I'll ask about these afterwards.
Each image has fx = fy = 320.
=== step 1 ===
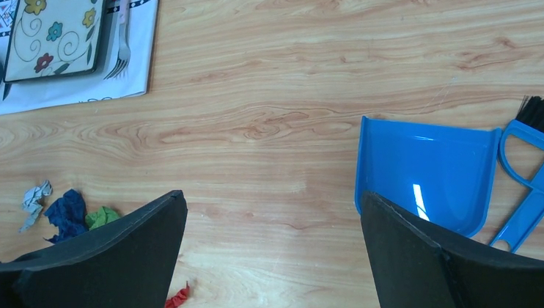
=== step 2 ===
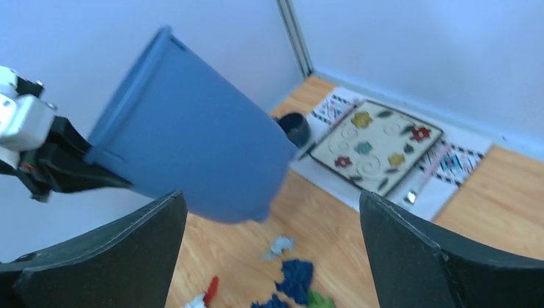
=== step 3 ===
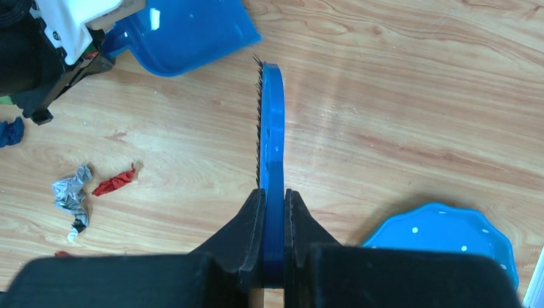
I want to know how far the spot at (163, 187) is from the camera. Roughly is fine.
approximately 34 centimetres
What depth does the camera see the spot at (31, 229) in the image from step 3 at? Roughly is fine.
approximately 34 centimetres
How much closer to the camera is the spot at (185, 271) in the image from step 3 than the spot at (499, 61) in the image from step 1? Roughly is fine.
28 centimetres
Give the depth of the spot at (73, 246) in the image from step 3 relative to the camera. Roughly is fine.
approximately 35 centimetres
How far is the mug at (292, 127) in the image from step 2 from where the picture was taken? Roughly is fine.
approximately 80 centimetres
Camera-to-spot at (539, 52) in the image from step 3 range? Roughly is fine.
approximately 33 centimetres
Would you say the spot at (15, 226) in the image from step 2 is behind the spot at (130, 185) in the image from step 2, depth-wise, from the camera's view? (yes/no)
yes
